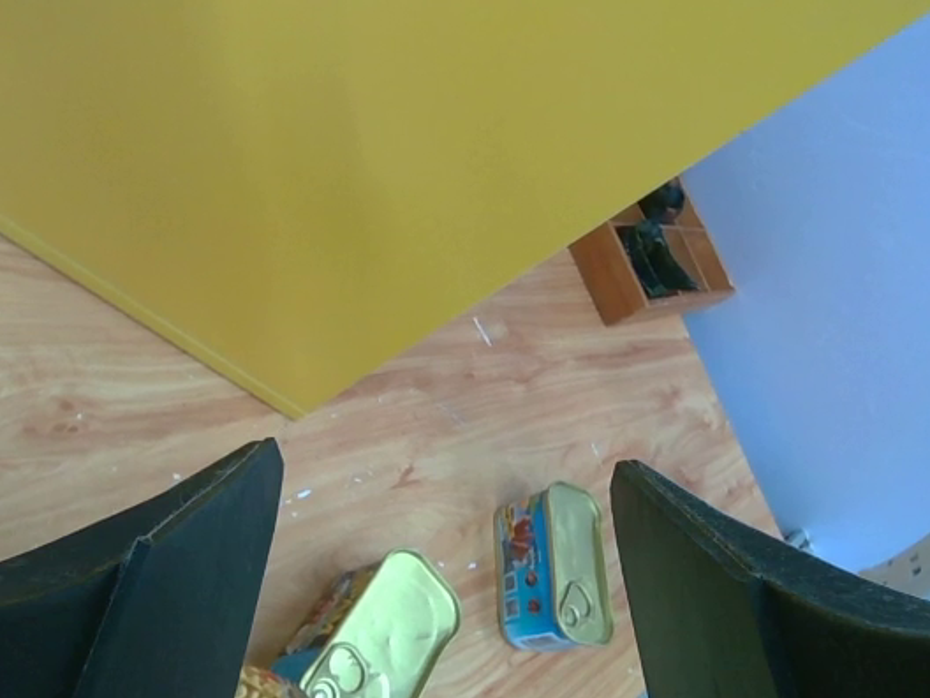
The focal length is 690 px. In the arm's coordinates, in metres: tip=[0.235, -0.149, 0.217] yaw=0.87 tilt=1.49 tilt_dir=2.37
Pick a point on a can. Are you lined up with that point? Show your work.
Can: at (555, 607)
Where the gripper would land if lowered vertically: (117, 632)
Gap right in the image ≈ 0.225 m
Gap up in the image ≈ 0.046 m
Image right, in the arm's axes = (cos(yaw), sin(yaw)) = (cos(0.87), sin(0.87)) = (0.645, 0.764)
Image up, in the arm's axes = (-sin(yaw), cos(yaw)) = (-0.764, 0.645)
Move = gap right * image right + gap up * image up = 0.225 * (0.645, 0.764) + 0.046 * (-0.764, 0.645) = (0.110, 0.202) m
Target = tip + move = (0.235, -0.149) + (0.110, 0.202) = (0.345, 0.053) m
Length of the move = sqrt(0.110^2 + 0.202^2) = 0.230 m
Lined up (within 0.02 m)? 0.230 >= 0.02, so no
